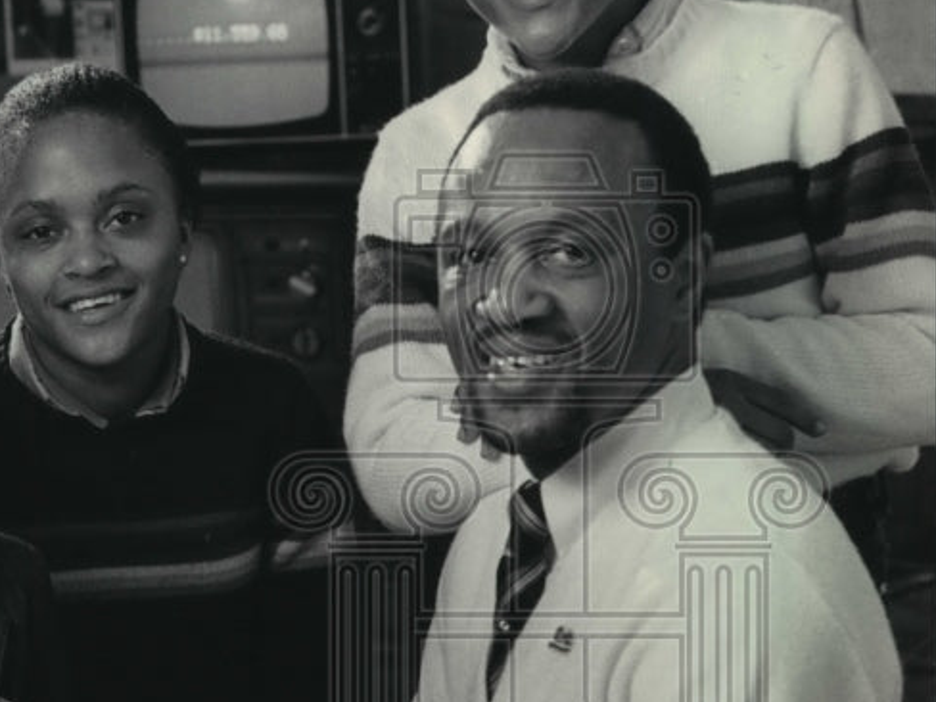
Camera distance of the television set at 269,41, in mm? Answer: roughly 4720 mm
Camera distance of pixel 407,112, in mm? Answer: roughly 4602 mm
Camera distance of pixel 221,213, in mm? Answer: roughly 4592 mm
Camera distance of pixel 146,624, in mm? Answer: roughly 4611 mm
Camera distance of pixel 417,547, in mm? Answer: roughly 4566 mm
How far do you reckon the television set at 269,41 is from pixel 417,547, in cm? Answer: roughly 76.8 cm
